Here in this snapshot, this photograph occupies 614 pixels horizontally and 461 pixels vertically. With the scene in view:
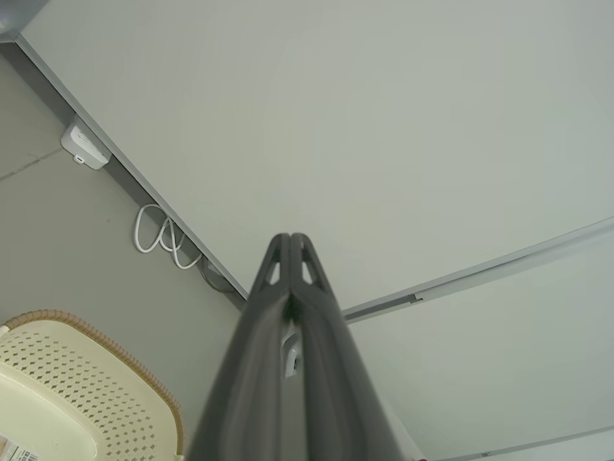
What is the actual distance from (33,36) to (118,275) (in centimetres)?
47.2

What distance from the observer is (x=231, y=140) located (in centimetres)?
63.5

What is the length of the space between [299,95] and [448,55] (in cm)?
27.1

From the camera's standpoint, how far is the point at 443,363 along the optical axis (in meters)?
1.064

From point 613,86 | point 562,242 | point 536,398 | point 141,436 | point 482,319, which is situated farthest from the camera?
point 536,398

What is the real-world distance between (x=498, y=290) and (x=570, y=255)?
0.624 ft

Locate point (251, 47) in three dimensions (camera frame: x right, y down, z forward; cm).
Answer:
(-9.8, -32.4, 53.8)

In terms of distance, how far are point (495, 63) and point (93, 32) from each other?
2.358 feet

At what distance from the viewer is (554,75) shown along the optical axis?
556mm

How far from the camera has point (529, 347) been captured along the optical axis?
1.005 meters

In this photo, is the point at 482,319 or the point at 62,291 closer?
the point at 62,291

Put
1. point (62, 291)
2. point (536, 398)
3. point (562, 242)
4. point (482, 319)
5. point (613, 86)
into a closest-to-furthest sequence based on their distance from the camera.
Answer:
point (62, 291)
point (613, 86)
point (562, 242)
point (482, 319)
point (536, 398)

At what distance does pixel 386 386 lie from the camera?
1.154 m

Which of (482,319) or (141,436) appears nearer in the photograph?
(141,436)

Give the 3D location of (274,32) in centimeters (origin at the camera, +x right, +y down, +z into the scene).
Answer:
(-5.7, -34.1, 52.6)

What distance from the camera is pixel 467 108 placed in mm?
595

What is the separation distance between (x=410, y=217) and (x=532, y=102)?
32.1cm

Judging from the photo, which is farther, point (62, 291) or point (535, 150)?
point (535, 150)

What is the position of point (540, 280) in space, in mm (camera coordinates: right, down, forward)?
(623, 135, 844)

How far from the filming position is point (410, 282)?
858 millimetres

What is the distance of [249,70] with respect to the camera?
22.04 inches

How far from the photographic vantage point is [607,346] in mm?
993

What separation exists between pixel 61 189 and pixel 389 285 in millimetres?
788
